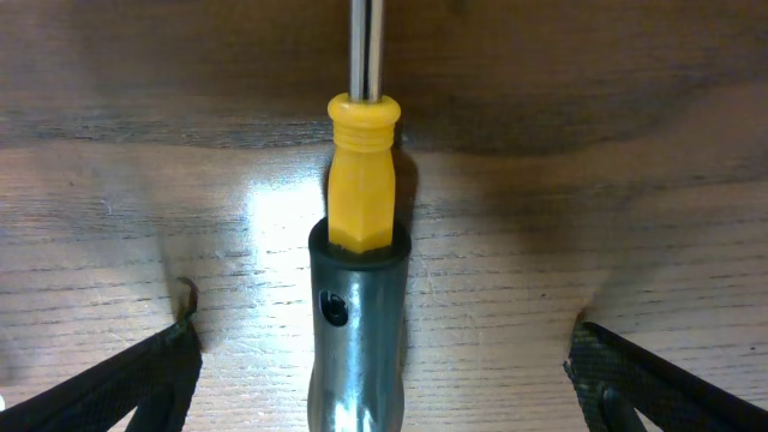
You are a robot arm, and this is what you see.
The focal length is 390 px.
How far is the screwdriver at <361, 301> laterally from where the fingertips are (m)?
left 0.003 metres
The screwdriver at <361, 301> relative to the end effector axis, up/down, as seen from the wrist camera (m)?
up 0.030 metres
